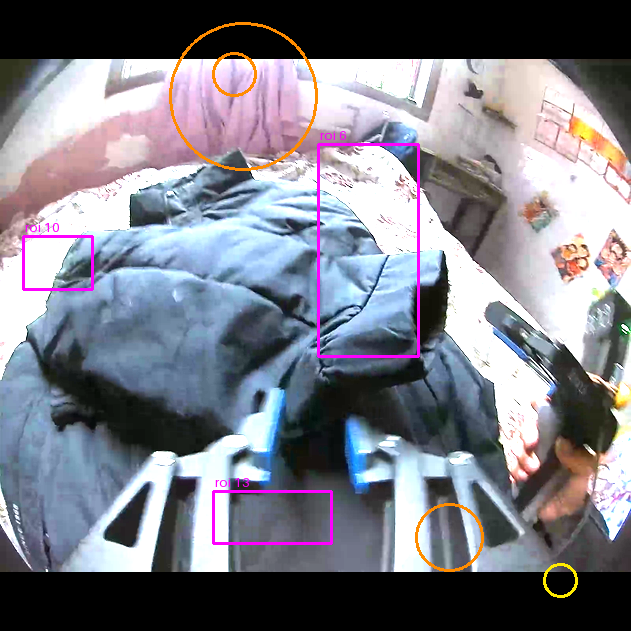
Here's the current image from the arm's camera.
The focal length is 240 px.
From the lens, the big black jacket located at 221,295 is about 0.125 m away.
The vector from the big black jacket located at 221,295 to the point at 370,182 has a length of 0.991 m.
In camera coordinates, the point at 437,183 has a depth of 1.003 m.
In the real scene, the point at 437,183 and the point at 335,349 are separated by 1.395 m, point to point.
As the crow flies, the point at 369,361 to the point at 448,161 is 1.453 m.
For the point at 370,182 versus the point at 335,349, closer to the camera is the point at 335,349.
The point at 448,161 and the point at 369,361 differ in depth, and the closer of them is the point at 369,361.
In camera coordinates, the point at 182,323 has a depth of 0.112 m.
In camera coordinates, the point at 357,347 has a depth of 0.087 m.
